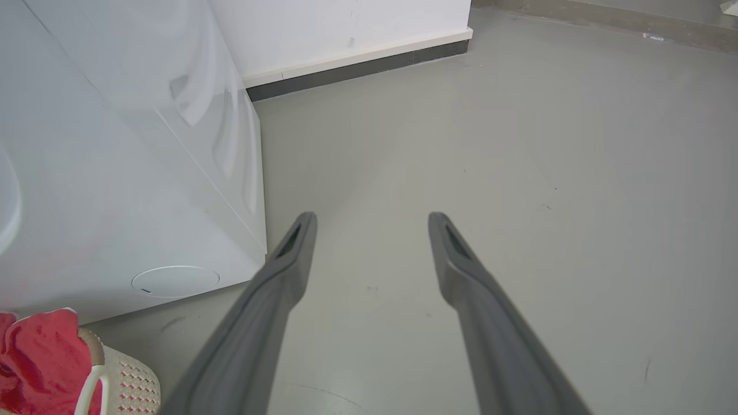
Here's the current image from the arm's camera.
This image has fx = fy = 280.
Q1. Of the spot at 660,310 and the spot at 539,74, which has the smaller depth? Format: JSON
A1. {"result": "spot at 660,310"}

Q2. What is the depth value of the spot at 625,36? Use centimetres. Format: JSON
A2. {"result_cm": 93.5}

Q3. Which one is more in the foreground, the spot at 450,127 or the spot at 185,116? Format: JSON
A3. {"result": "spot at 185,116"}

Q4. What's the range from the camera to the spot at 633,295? Use centimetres. Format: JSON
A4. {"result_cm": 45.5}

